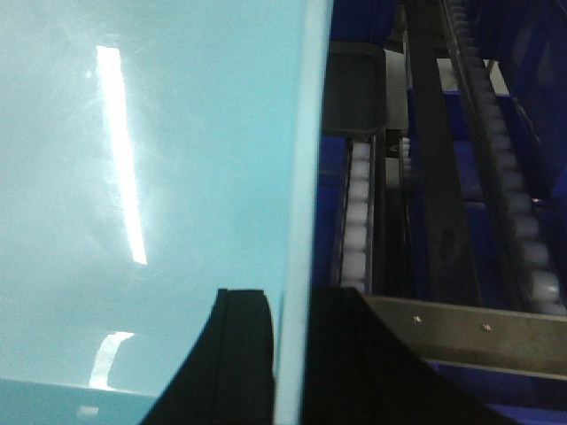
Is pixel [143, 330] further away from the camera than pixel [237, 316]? yes
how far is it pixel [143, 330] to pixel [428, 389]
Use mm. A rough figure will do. Going straight from pixel [143, 330] to pixel [428, 389] covers 157 millimetres.
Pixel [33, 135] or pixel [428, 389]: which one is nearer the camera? Weighing pixel [33, 135] against pixel [428, 389] for camera distance, the nearer is pixel [428, 389].
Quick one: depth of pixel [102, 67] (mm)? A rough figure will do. Measured from the camera, pixel [102, 67] is 194 millimetres away.
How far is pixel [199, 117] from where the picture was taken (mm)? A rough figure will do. The camera is separated from pixel [199, 117] by 200 millimetres.
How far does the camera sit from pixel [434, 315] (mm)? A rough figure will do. From the viewpoint of this photo, pixel [434, 315] is 368 millimetres away.
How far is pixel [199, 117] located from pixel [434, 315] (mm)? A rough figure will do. The Euclidean distance from pixel [199, 117] to pixel [434, 315] measures 270 millimetres.
